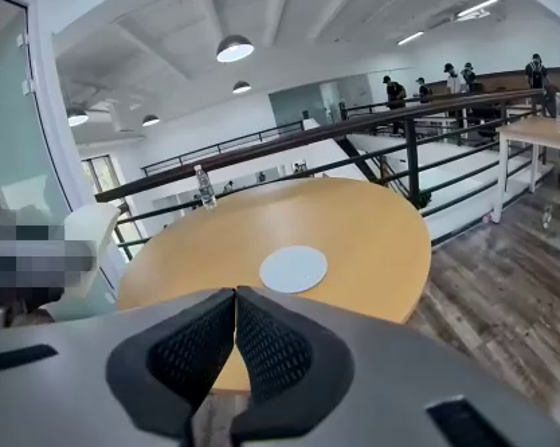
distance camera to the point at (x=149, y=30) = 225 cm.
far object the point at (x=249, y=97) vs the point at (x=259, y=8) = The point at (x=249, y=97).
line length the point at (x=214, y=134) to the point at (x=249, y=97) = 165 cm.
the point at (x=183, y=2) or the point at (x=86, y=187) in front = The point at (x=86, y=187).
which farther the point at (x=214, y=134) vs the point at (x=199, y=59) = The point at (x=214, y=134).
